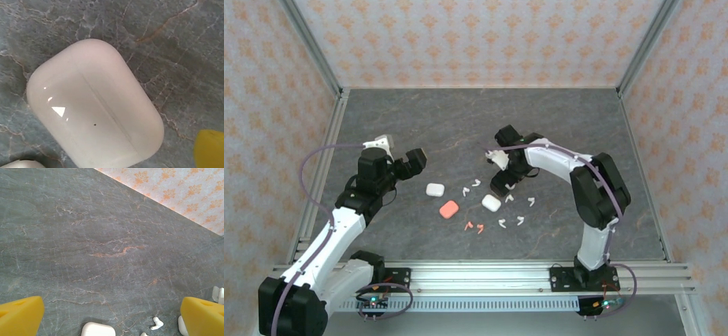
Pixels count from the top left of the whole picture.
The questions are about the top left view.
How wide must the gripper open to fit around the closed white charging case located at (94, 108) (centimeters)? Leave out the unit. 4
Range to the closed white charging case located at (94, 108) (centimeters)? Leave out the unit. 9
